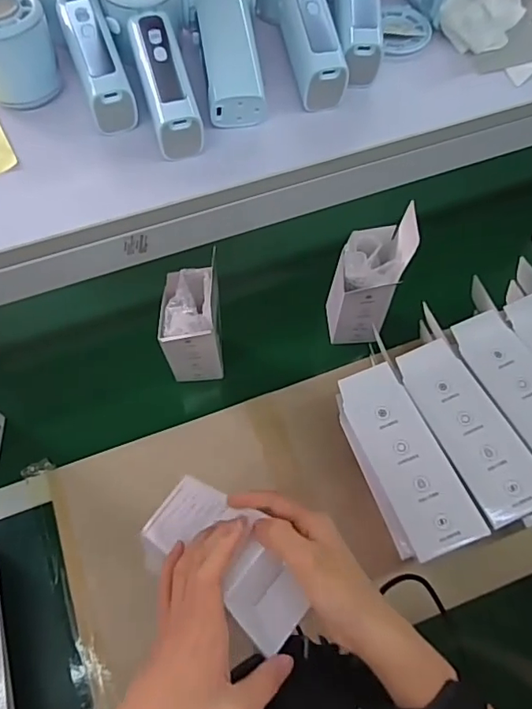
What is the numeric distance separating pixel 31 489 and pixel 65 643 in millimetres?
195

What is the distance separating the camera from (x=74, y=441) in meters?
0.870

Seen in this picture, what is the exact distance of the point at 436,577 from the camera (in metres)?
0.671

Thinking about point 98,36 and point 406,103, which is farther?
point 406,103

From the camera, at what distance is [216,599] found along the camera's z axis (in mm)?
366

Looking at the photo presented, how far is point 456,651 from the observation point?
582 millimetres

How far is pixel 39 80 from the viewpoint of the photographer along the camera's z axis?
371 mm

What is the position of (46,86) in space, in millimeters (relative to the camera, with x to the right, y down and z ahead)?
(-165, -202, 376)

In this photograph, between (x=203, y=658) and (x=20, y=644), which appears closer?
(x=203, y=658)

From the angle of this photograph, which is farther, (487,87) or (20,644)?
(20,644)

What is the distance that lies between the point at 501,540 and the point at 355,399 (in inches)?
12.30

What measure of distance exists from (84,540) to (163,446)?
0.158m

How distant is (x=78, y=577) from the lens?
0.682 m

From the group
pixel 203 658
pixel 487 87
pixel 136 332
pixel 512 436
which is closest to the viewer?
pixel 203 658

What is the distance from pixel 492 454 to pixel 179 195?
40.1 cm

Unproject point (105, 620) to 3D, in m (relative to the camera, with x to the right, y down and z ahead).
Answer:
(-0.204, 0.334, 0.670)

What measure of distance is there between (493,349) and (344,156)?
1.037ft

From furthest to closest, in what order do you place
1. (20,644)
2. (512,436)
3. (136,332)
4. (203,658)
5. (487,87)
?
(136,332), (20,644), (512,436), (487,87), (203,658)

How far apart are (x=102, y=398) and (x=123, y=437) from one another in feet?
0.249

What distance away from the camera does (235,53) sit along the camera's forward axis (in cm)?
36.8

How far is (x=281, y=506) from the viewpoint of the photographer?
43.2cm

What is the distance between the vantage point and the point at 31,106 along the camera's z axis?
378mm

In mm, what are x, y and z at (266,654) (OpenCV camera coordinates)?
(-1, 221, 401)
